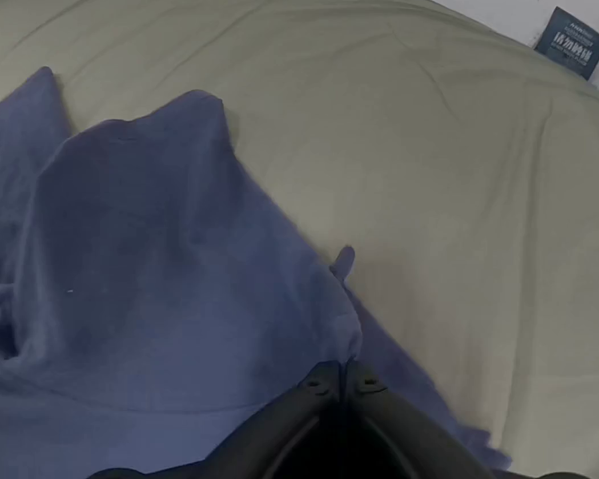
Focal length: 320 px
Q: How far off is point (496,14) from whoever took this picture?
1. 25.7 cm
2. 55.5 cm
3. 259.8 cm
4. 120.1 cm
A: 2. 55.5 cm
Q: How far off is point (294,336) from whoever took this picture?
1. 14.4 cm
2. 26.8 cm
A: 1. 14.4 cm
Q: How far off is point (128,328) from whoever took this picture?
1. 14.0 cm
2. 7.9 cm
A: 1. 14.0 cm
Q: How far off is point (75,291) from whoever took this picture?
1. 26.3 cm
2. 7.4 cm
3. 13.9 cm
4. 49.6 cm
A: 3. 13.9 cm
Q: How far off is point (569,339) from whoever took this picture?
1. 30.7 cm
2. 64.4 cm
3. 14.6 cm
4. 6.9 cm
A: 3. 14.6 cm
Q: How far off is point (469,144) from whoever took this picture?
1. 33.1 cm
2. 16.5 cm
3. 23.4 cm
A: 3. 23.4 cm
